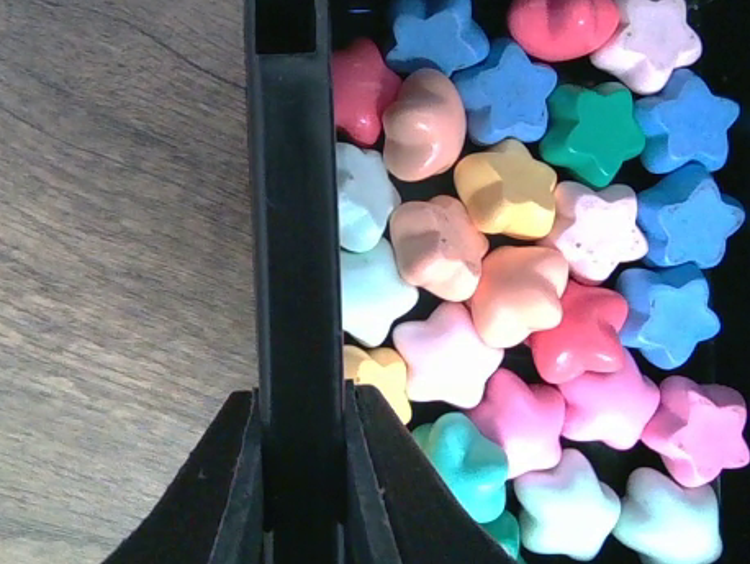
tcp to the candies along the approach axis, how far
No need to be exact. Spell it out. Forty-eight millimetres.
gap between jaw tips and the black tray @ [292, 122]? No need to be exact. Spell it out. Forty-eight millimetres.
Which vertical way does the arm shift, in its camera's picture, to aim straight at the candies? Up.
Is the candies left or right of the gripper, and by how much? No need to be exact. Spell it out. Right forty-nine millimetres.
